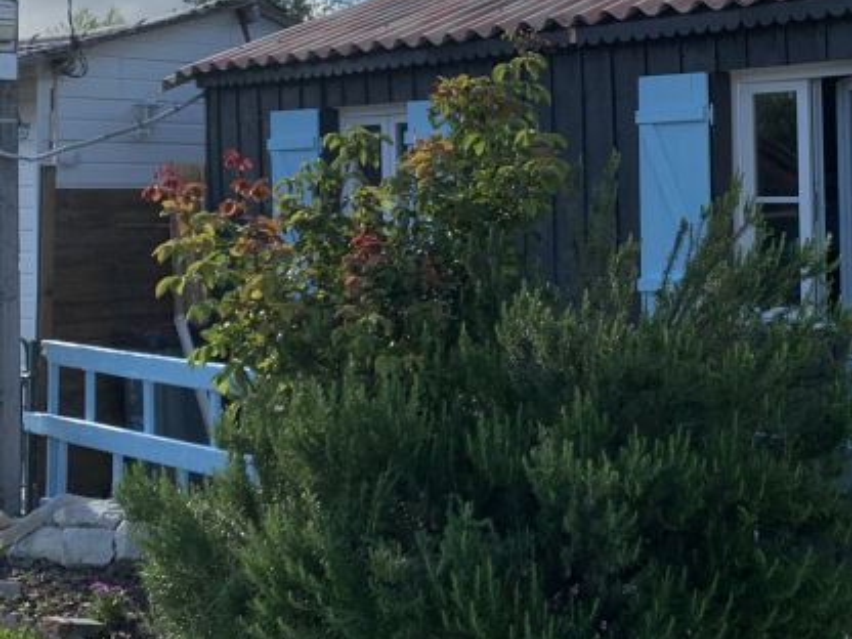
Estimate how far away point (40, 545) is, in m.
7.465
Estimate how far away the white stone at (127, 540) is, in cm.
728.9
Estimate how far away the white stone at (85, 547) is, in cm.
731.2
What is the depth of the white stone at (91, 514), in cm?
755.5
